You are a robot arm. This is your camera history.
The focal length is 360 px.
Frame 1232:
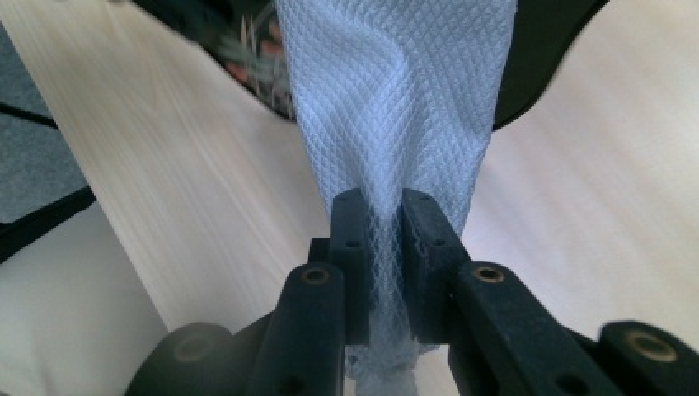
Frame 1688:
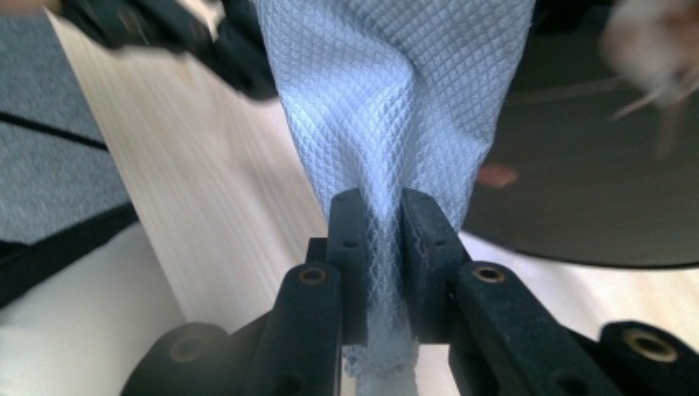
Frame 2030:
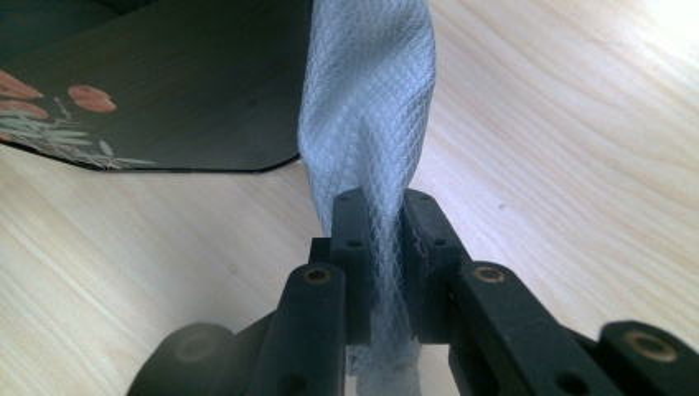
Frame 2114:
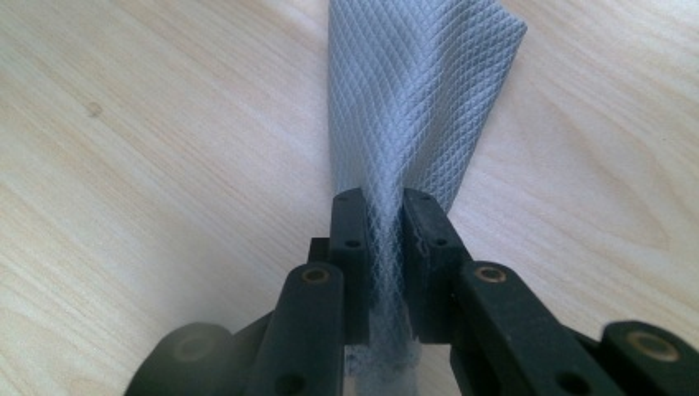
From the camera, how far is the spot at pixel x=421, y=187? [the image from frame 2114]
0.110 m
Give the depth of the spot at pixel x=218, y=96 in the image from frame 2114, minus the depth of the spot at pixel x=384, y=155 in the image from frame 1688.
0.050 m
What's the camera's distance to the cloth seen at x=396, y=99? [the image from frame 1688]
0.090 m
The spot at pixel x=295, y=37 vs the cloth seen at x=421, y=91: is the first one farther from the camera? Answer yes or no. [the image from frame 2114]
Yes
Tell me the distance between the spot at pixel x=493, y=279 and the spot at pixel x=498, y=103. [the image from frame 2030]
0.184 m
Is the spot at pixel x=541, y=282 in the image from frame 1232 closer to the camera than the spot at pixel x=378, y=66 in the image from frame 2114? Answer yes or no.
No
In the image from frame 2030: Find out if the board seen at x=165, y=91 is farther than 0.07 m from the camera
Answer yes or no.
Yes
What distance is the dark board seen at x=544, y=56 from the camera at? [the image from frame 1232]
0.155 m
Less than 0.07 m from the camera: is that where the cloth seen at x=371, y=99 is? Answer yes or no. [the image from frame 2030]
No
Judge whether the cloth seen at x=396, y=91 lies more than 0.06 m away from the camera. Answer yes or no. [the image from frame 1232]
Yes
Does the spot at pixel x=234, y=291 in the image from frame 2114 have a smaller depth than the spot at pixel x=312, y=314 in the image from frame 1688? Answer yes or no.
No
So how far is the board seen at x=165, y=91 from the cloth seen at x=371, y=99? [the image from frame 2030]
0.088 m
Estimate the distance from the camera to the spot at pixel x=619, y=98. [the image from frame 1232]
0.251 m
